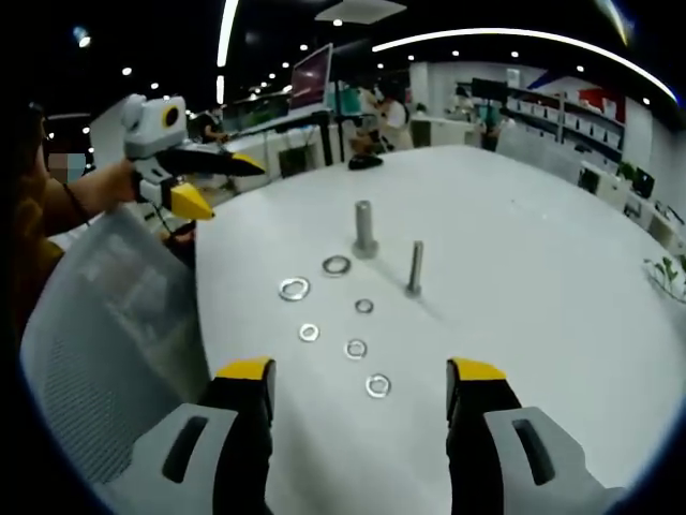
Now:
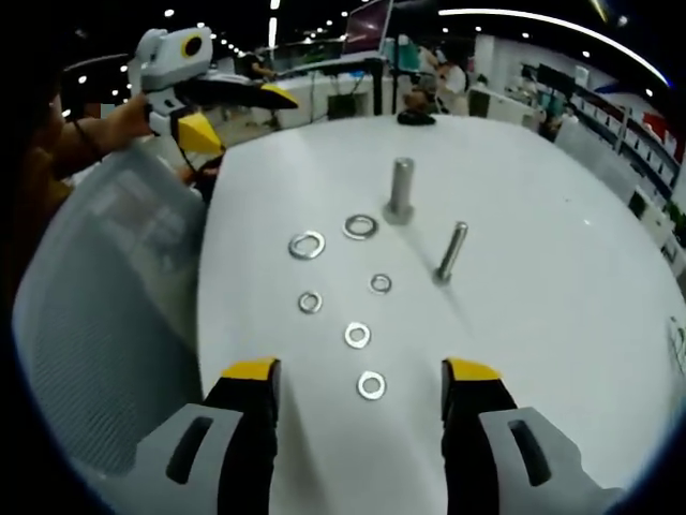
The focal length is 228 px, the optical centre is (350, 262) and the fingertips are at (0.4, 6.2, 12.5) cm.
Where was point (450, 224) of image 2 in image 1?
[410, 245]
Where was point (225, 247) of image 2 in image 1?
[220, 301]
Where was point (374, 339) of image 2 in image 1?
[369, 350]
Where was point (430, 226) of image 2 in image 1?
[395, 254]
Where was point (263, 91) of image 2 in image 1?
[233, 160]
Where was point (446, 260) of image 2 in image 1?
[413, 274]
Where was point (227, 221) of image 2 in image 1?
[216, 279]
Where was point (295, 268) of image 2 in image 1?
[288, 309]
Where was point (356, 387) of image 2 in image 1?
[365, 390]
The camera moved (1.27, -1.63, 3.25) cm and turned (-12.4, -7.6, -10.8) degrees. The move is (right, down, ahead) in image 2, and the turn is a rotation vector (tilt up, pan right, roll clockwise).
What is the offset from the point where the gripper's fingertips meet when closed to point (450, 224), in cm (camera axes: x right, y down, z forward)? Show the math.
Match in image 1: (410, 245)
Lens distortion: too large to triangulate
Estimated depth: about 22.3 cm
Right of the camera: about 10.6 cm
Down from the camera: about -4.0 cm
From the fingertips = (right, down, depth) - fingertips = (10.6, -4.0, 22.3) - (0.4, 6.2, 12.5) = (10.2, -10.2, 9.8) cm
Between the fingers? no
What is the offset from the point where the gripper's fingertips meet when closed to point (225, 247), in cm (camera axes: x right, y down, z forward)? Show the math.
Match in image 1: (220, 301)
Lens distortion: too large to triangulate
Estimated depth: about 21.6 cm
Right of the camera: about -13.3 cm
Down from the camera: about -1.6 cm
From the fingertips = (right, down, depth) - fingertips = (-13.3, -1.6, 21.6) - (0.4, 6.2, 12.5) = (-13.7, -7.8, 9.1) cm
Between the fingers? no
